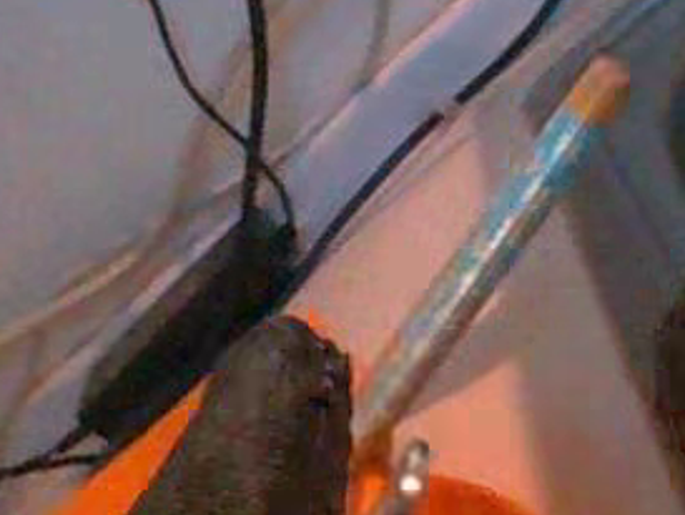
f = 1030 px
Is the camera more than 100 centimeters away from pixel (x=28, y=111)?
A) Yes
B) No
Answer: B
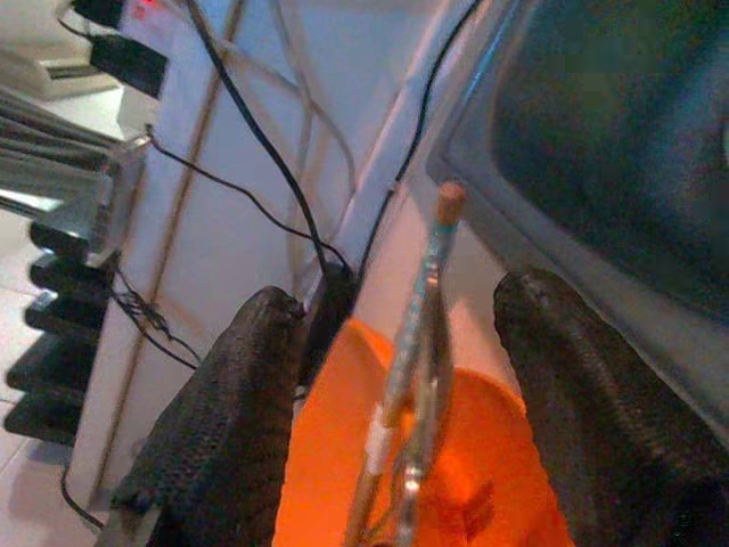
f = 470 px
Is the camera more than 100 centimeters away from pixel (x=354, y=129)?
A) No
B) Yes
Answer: A
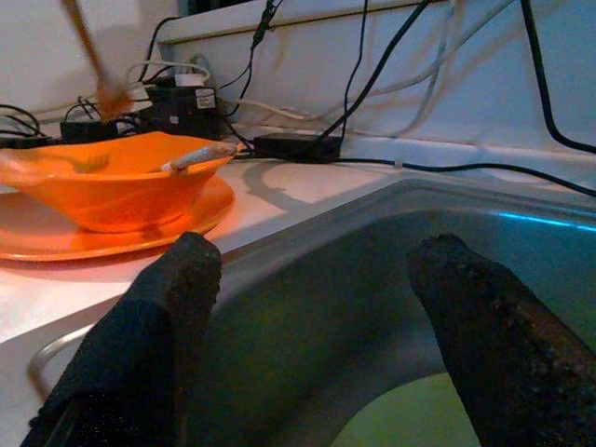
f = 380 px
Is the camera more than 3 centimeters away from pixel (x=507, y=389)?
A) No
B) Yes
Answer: B
